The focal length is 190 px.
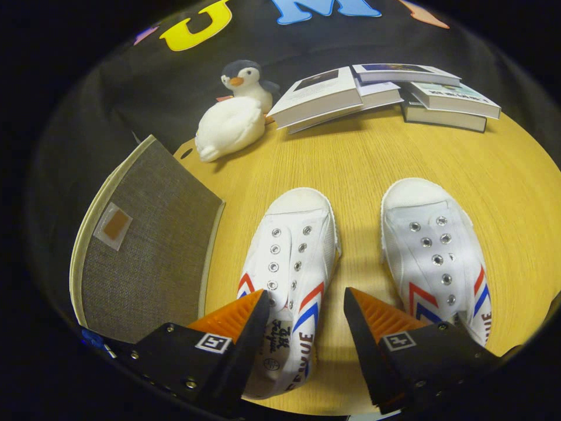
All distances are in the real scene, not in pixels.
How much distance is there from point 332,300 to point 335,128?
324mm

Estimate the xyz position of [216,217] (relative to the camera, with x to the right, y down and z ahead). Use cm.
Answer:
(-10.2, 1.2, 29.2)

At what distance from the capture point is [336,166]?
259 millimetres

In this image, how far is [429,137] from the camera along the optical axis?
0.220 meters

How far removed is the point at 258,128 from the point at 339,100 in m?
0.181

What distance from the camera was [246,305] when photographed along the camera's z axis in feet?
0.366

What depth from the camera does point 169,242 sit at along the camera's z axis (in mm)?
199

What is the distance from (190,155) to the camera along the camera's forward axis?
0.589 metres

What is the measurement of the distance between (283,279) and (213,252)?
158mm

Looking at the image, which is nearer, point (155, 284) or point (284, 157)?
point (155, 284)

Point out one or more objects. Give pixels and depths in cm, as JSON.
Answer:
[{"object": "wooden table", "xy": [360, 158], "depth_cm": 25.1}, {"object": "plush penguin", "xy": [237, 111], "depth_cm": 34.1}, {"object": "grey fabric storage box", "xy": [152, 251], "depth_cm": 17.3}]

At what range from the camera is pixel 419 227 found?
0.114 m

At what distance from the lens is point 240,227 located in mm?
266

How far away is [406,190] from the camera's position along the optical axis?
140 millimetres

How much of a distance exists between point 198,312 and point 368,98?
472mm

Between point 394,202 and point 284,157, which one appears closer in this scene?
point 394,202

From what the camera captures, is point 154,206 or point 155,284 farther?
point 154,206

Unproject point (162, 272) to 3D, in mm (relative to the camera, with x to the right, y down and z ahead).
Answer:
(-138, 77, 177)
